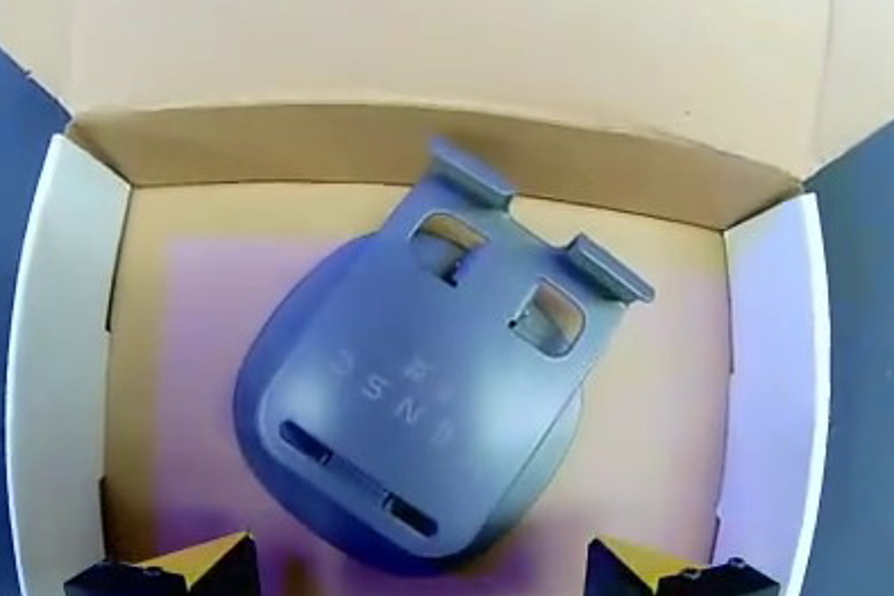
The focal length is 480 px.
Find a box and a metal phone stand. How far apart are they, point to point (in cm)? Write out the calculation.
Box: at (69, 404), depth ≈ 10.6 cm
Metal phone stand: at (414, 420), depth ≈ 10.1 cm
Offset across the image ≈ 9.6 cm
Depth offset = 10.6 - 10.1 = 0.5 cm
Distance = √(offset across the image² + depth offset²) = √(9.6² + 0.5²) = 9.6 cm
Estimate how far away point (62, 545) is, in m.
0.099
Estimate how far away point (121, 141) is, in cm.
9.4
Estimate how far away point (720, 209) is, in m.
0.110
